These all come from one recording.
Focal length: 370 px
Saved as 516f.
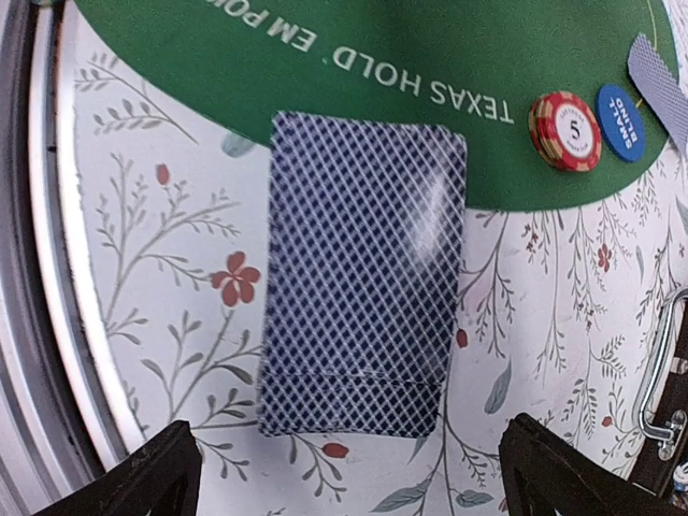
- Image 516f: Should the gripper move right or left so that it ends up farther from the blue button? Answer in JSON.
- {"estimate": "left"}
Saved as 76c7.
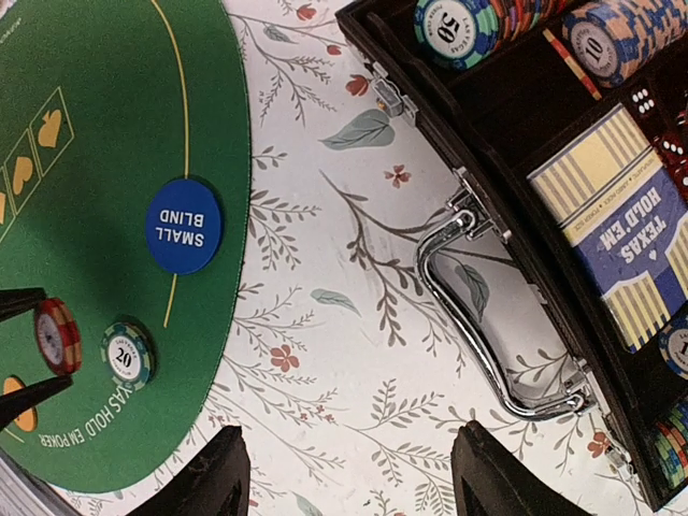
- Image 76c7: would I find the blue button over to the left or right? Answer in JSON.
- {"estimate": "left"}
